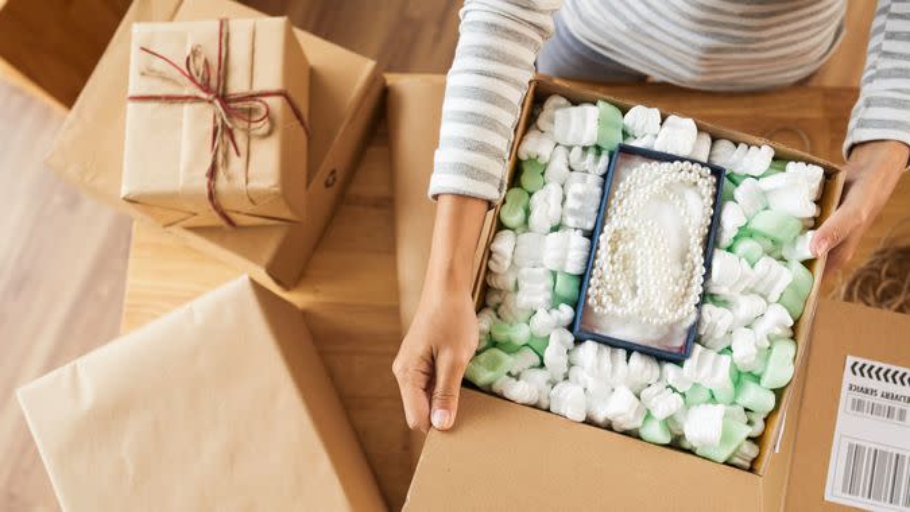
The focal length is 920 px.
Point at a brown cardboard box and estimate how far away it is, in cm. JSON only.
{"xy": [713, 131], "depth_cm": 80.1}
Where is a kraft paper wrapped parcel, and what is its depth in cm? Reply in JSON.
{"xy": [217, 123], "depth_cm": 89.0}
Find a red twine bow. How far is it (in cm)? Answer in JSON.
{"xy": [221, 105], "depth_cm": 89.1}
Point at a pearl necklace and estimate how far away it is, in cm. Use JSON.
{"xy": [649, 248], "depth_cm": 77.0}
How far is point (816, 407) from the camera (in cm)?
85.0
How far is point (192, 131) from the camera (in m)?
0.89
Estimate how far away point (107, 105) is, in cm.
97.6
